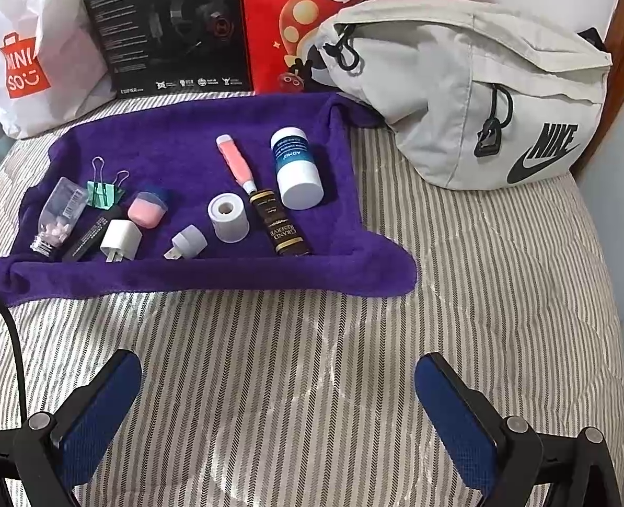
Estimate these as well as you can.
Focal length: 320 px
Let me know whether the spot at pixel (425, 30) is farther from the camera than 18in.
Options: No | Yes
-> No
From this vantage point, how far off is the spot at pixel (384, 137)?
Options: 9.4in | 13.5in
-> 13.5in
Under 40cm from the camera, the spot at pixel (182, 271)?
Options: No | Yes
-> Yes
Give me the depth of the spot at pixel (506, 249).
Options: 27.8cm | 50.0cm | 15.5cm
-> 27.8cm
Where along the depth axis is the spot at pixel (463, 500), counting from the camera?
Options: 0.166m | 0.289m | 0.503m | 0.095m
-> 0.166m
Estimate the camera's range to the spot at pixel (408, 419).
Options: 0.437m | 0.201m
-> 0.201m
